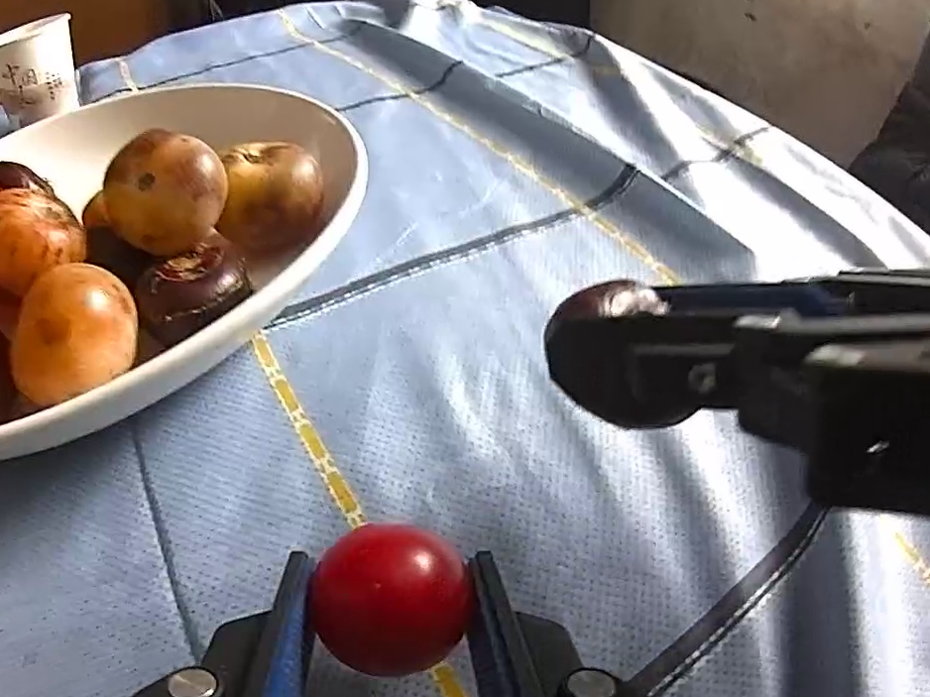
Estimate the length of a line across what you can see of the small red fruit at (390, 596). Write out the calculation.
Real size ≈ 2.8 cm
Endpoints: (390, 524), (390, 675)
Apparent size = 675 - 524 = 151 px
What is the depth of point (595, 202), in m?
0.26
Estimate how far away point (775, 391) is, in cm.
7.9
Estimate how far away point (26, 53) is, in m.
0.30
